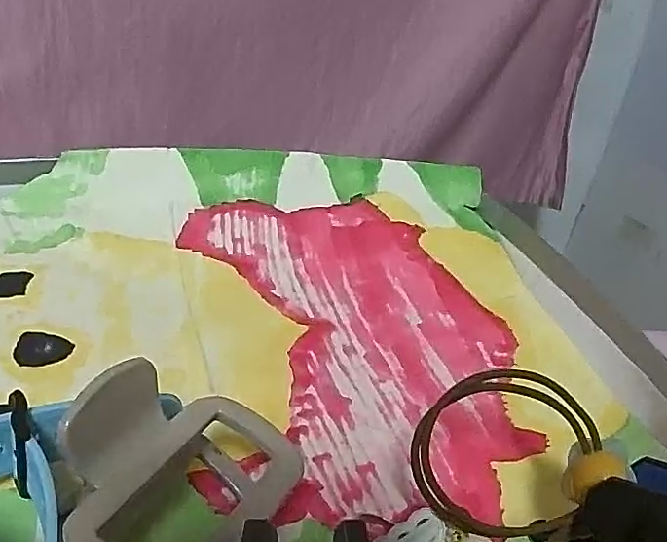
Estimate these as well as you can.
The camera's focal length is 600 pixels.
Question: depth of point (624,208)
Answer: 127.5 cm

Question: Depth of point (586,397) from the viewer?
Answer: 25.1 cm

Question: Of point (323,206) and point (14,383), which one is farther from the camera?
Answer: point (323,206)

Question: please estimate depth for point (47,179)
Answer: 27.3 cm

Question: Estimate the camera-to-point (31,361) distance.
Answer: 19.3 cm

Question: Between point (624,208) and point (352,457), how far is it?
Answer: 129.5 cm

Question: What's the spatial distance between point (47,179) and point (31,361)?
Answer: 11.7 cm

